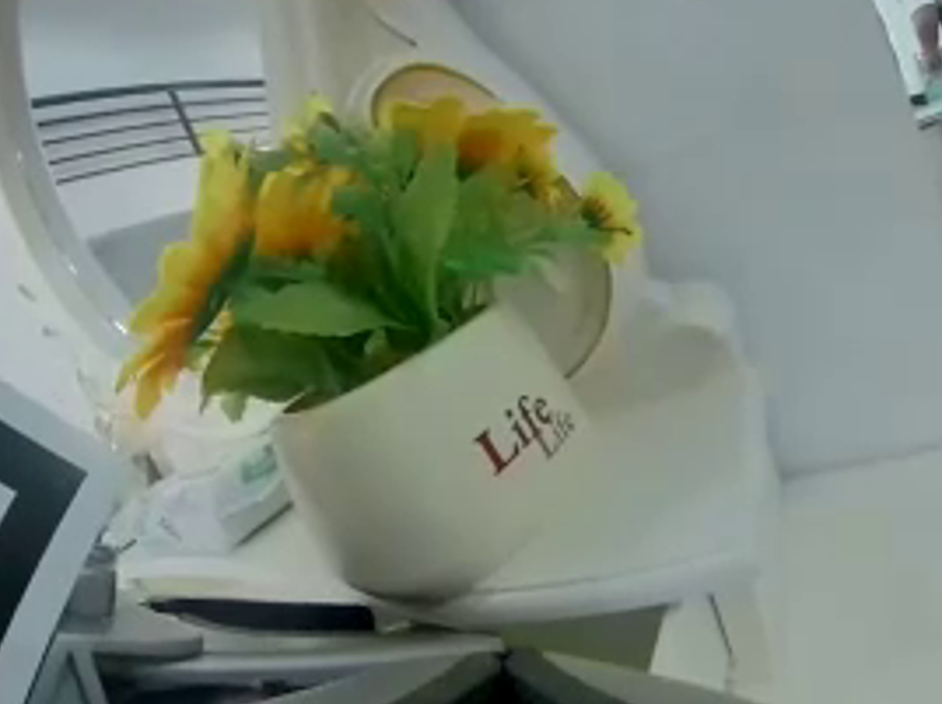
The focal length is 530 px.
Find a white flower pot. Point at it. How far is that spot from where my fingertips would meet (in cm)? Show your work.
Where the fingertips would meet: at (471, 644), depth ≈ 10.7 cm
White flower pot: at (425, 474), depth ≈ 16.6 cm
Forward = object depth - fingertip depth = 16.6 - 10.7 = 5.9 cm
Right of the fingertips ≈ -1.8 cm
Down from the fingertips ≈ -2.8 cm
Total distance = √(forward² + right² + down²) = √(5.9² + (-1.8)² + (-2.8)²) = 6.8 cm
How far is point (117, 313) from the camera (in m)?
0.494
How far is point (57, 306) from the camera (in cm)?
47.0
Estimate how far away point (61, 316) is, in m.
0.474
